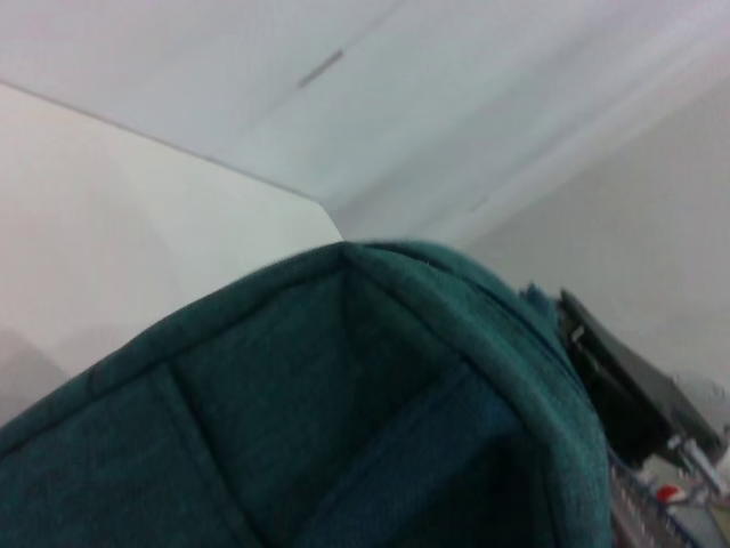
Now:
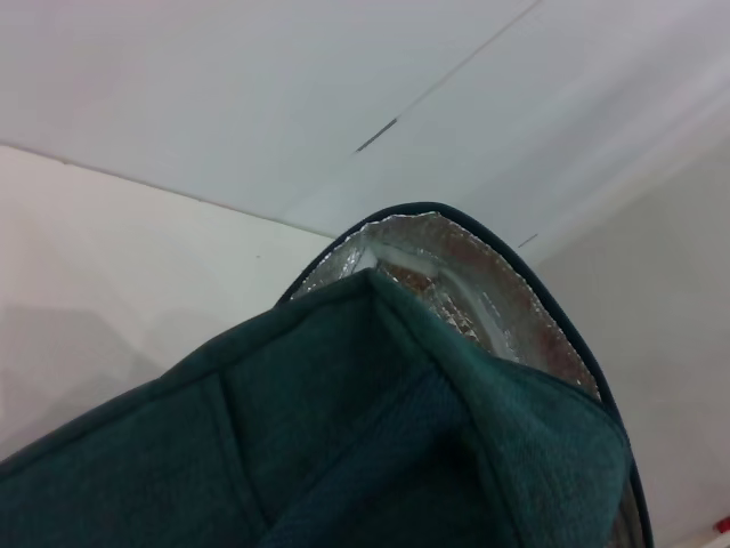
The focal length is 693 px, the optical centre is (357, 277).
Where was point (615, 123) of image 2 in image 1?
[572, 82]
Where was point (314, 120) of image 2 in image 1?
[254, 46]
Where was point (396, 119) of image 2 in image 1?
[341, 51]
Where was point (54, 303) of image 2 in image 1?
out of view
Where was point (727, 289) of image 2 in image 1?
[670, 260]
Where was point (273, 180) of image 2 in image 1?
[209, 114]
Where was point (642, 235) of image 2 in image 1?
[591, 204]
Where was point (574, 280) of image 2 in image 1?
[522, 246]
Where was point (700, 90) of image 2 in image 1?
[659, 53]
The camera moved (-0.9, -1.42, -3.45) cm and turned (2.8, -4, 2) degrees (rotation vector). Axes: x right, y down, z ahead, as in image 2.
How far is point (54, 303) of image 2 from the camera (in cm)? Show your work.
Same point in image 1: out of view, so can't triangulate
Depth ≈ 35.7 cm
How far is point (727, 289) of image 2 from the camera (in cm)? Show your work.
Same point in image 1: (670, 260)
Lens distortion: small
With the camera's turn undone = (670, 260) rotated by (-2.8, 4, -2) degrees = (730, 282)
Parallax in y = 282 - 289 = -7 px, too small to triangulate
Depth ≈ 142.0 cm
